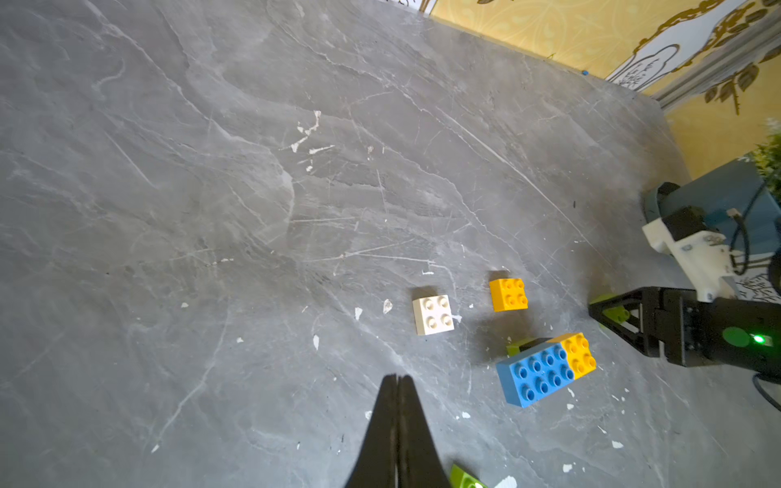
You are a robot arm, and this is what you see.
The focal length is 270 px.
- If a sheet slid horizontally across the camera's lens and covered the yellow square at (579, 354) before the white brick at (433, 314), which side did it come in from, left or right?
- right
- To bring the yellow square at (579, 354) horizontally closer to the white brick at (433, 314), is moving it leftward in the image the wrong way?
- no
